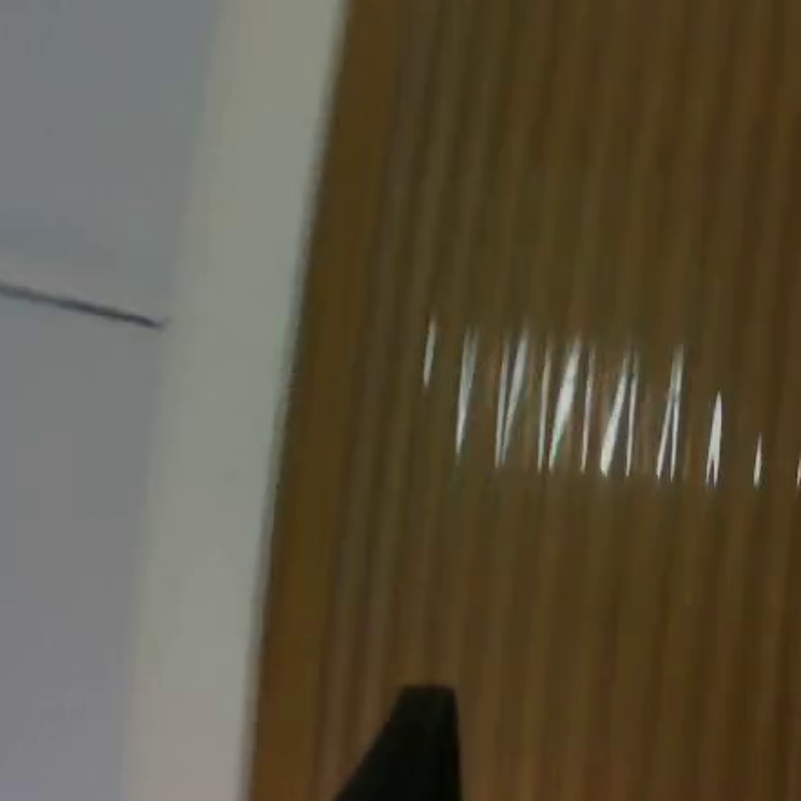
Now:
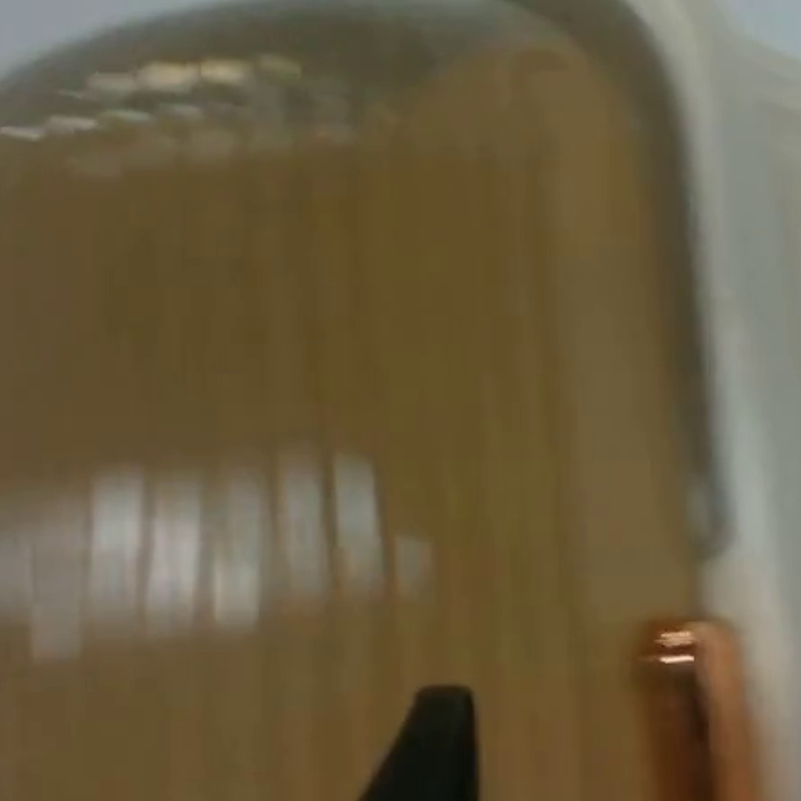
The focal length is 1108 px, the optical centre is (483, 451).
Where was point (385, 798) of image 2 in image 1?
on the gripper
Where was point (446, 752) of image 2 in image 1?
on the gripper
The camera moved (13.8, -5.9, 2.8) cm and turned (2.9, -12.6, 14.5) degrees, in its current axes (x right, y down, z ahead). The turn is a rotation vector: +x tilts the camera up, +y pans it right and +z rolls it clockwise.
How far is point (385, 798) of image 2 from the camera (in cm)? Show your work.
In image 1: it moves with the camera, so can't triangulate
Depth by eye ≈ 9.4 cm
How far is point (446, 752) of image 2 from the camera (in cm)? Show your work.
In image 1: it moves with the camera, so can't triangulate
Depth by eye ≈ 10.1 cm
